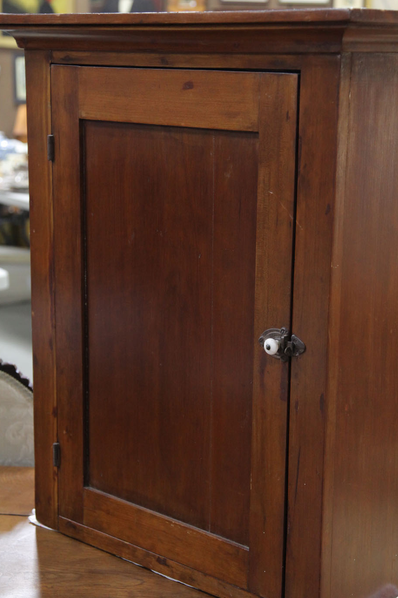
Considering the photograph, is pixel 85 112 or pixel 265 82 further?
pixel 85 112

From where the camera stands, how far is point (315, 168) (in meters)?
1.09

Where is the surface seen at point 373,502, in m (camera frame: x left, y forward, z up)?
(-0.25, 1.24, -0.29)

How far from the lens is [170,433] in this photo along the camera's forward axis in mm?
1332

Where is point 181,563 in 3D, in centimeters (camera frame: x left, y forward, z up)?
(3, 132, -41)

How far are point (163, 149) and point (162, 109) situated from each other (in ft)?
0.19

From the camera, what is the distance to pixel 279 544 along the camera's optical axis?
3.94 feet

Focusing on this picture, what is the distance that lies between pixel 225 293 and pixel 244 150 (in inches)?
8.0

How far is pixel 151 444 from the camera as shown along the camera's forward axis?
53.5 inches

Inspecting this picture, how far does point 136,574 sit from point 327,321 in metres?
0.54

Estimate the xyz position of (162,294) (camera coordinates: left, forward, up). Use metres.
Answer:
(0.05, 1.31, 0.01)

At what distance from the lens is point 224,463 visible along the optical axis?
1268 millimetres

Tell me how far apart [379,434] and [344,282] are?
25 centimetres

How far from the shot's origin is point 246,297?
1209 mm

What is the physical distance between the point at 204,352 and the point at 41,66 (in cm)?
52

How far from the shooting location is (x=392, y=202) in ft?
3.85

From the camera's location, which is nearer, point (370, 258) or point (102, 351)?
point (370, 258)

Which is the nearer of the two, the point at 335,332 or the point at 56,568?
the point at 335,332

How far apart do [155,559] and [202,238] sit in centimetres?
51

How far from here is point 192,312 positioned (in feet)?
4.19

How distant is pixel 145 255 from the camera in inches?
52.1
